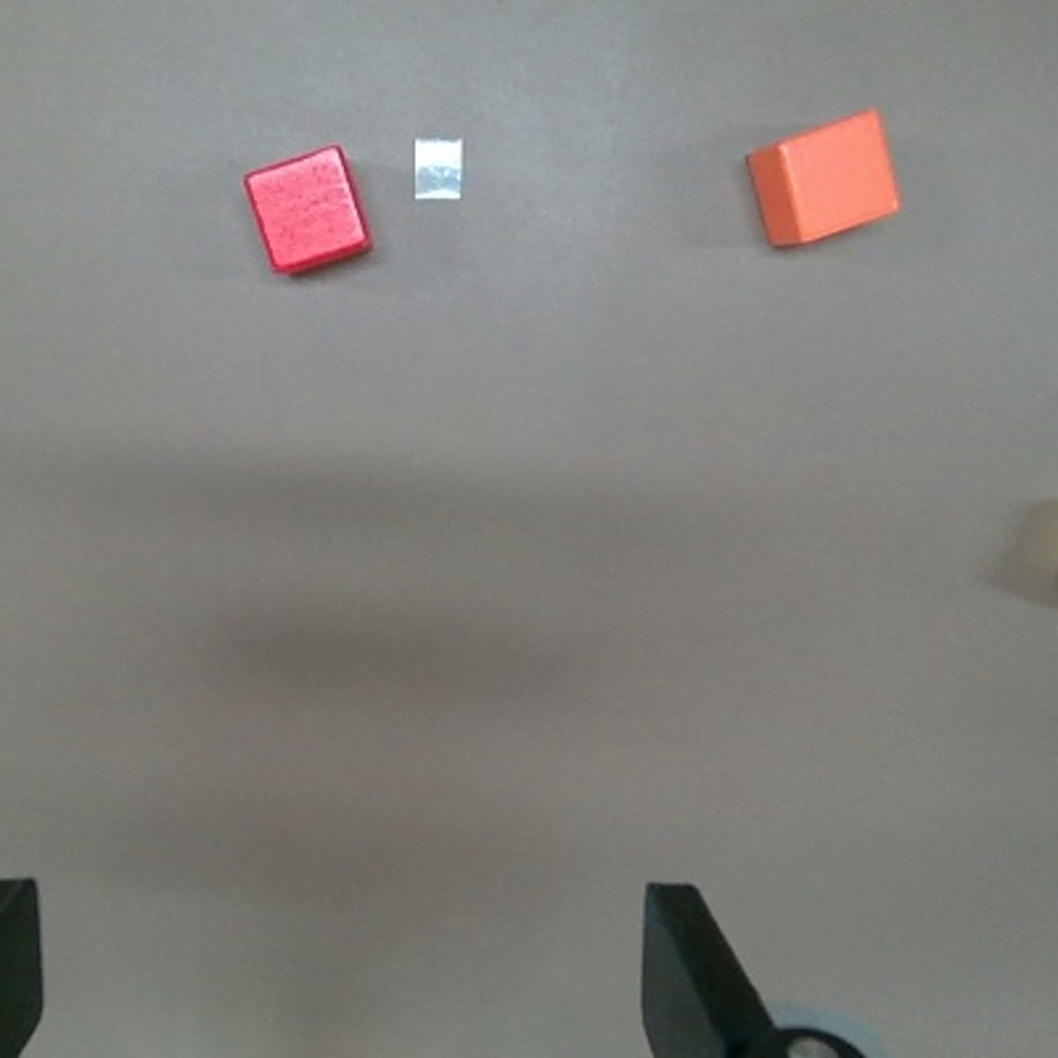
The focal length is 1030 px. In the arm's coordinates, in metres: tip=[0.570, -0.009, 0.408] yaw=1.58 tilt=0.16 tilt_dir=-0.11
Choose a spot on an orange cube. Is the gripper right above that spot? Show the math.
Orange cube: at (821, 178)
Going straight down, the gripper lands at: (405, 445)
Error right in the image ≈ 0.203 m
Error up in the image ≈ 0.134 m
Image right, in the arm's axes = (cos(yaw), sin(yaw)) = (cos(1.58), sin(1.58)) = (-0.009, 1.000)
Image up, in the arm's axes = (-sin(yaw), cos(yaw)) = (-1.000, -0.009)
Move = error right * image right + error up * image up = 0.203 * (-0.009, 1.000) + 0.134 * (-1.000, -0.009) = (-0.136, 0.202) m
Goal = tip + move = (0.570, -0.009) + (-0.136, 0.202) = (0.434, 0.193) m
Length of the move = sqrt((-0.136)^2 + 0.202^2) = 0.244 m
Lined up (within 0.02 m)? 0.244 >= 0.02, so no
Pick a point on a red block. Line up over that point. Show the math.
Red block: at (305, 202)
Going straight down, the gripper lands at: (405, 445)
Error right in the image ≈ -0.045 m
Error up in the image ≈ 0.127 m
Image right, in the arm's axes = (cos(yaw), sin(yaw)) = (cos(1.58), sin(1.58)) = (-0.009, 1.000)
Image up, in the arm's axes = (-sin(yaw), cos(yaw)) = (-1.000, -0.009)
Move = error right * image right + error up * image up = -0.045 * (-0.009, 1.000) + 0.127 * (-1.000, -0.009) = (-0.127, -0.046) m
Goal = tip + move = (0.570, -0.009) + (-0.127, -0.046) = (0.443, -0.055) m
Length of the move = sqrt((-0.127)^2 + (-0.046)^2) = 0.135 m
Lined up to begin with (within 0.02 m)? 0.135 >= 0.02, so no
